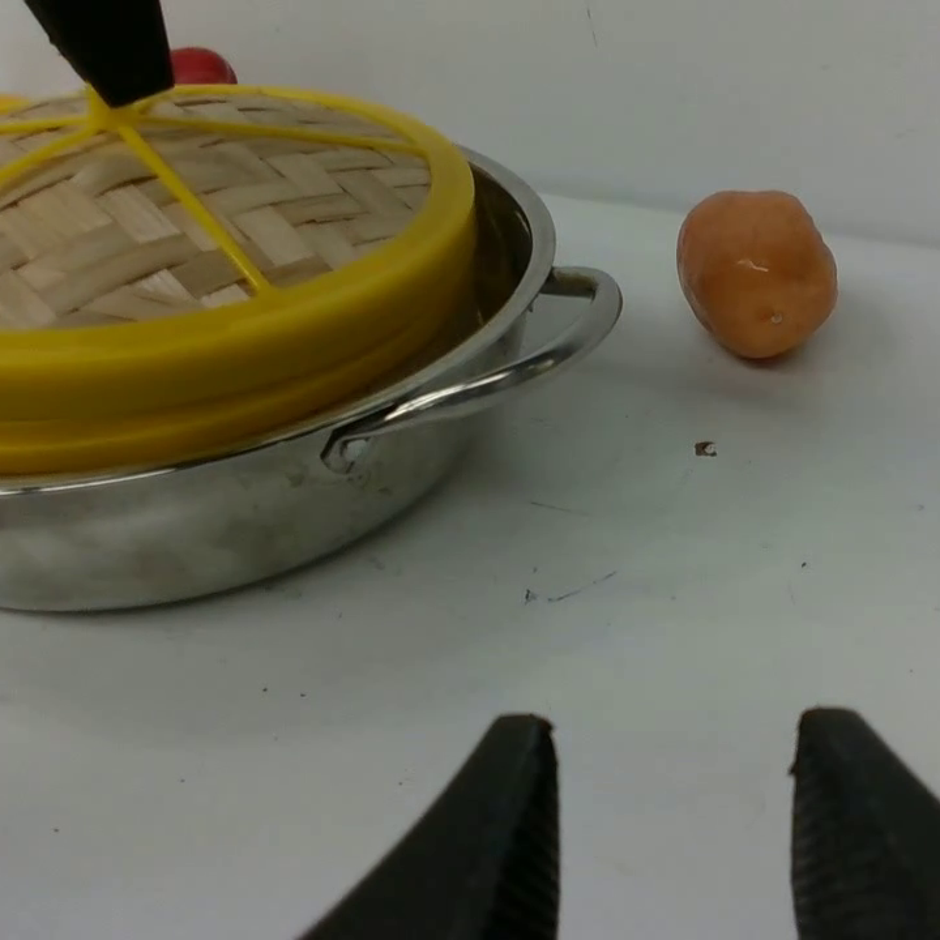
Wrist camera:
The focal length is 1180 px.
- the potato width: 53 millimeters
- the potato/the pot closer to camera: The pot
